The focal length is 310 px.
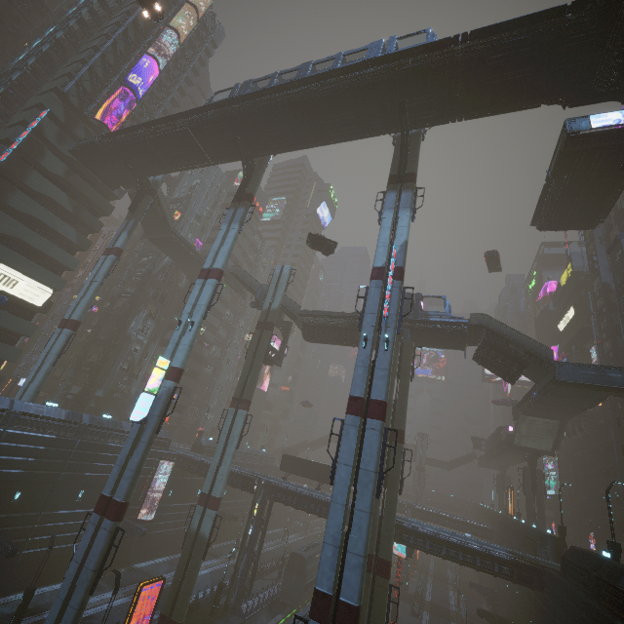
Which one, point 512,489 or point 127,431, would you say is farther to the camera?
point 512,489

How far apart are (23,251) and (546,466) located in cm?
8939

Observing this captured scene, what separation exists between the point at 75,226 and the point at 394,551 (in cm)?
5501

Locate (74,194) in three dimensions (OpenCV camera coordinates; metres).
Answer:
(-30.13, -14.91, 39.59)

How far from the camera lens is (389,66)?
2241cm

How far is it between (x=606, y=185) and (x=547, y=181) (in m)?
4.16

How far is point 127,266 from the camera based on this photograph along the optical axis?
54.3 metres

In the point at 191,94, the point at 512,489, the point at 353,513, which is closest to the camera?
the point at 353,513

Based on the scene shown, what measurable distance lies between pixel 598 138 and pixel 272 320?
3171 centimetres

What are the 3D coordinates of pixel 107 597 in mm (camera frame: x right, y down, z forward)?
(-18587, 25951, 28391)

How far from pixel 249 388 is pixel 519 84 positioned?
3358 cm

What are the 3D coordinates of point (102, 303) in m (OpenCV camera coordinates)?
(-34.58, -1.37, 51.59)

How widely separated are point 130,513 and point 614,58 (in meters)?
55.6

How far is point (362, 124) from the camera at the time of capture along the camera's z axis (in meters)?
26.2

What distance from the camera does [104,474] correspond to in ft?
104

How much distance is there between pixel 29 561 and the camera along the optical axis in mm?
26312

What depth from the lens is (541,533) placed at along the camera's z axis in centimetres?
2944

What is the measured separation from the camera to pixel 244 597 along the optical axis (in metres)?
31.9

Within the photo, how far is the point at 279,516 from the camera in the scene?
219ft

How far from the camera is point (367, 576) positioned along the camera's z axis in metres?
22.3

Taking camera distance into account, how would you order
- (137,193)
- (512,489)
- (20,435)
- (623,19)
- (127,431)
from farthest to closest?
(512,489), (137,193), (127,431), (20,435), (623,19)

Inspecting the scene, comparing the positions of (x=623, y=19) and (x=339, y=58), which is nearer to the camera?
(x=623, y=19)
